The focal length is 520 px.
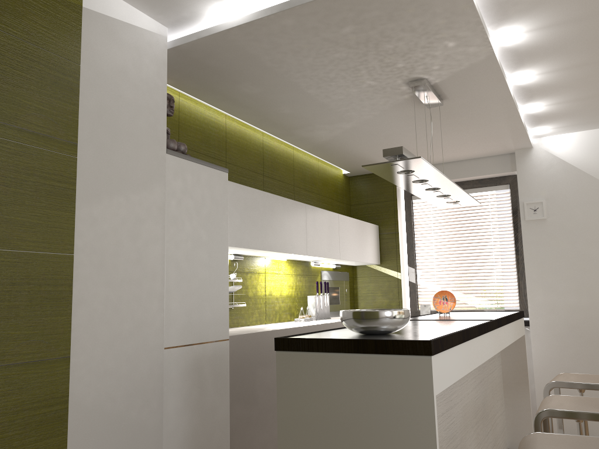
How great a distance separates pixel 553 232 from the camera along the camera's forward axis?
4.83 m

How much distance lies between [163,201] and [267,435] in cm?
166

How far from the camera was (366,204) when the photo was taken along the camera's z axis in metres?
5.89

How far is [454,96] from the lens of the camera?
3.64 metres

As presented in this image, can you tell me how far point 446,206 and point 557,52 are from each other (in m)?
1.37

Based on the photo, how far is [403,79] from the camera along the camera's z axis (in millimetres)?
3336

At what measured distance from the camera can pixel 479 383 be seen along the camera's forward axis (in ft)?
11.6

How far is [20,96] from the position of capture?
6.59 feet

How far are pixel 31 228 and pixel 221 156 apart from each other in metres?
2.02

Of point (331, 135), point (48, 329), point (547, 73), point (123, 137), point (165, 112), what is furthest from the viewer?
point (331, 135)

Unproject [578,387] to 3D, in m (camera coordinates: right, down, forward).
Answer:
(1.69, 0.99, 3.15)

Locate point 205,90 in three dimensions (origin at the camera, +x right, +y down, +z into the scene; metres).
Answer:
(-0.63, -0.88, 3.43)

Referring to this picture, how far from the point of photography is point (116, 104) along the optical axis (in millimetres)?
2429

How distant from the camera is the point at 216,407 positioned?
2.87 metres

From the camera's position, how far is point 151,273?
2.53 m

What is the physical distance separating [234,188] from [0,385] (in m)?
1.90

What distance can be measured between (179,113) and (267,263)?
1.45 meters

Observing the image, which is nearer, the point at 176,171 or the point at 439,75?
the point at 176,171

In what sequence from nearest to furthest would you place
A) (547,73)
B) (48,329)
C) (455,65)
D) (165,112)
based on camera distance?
(48,329), (165,112), (455,65), (547,73)

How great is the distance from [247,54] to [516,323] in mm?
2782

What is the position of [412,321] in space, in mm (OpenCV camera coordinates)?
(700, 602, 3208)

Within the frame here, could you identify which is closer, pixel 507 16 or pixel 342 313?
pixel 342 313

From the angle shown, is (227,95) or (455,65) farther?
(227,95)
